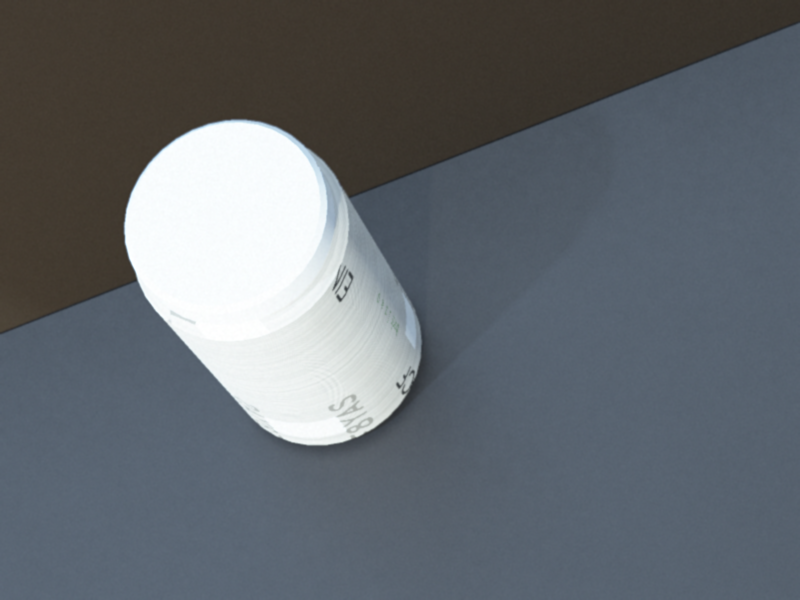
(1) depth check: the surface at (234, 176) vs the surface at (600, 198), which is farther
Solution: The surface at (600, 198)
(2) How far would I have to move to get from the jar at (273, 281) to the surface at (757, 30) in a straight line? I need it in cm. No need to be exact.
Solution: Approx. 90 cm
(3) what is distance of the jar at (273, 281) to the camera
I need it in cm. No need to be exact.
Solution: Approx. 77 cm
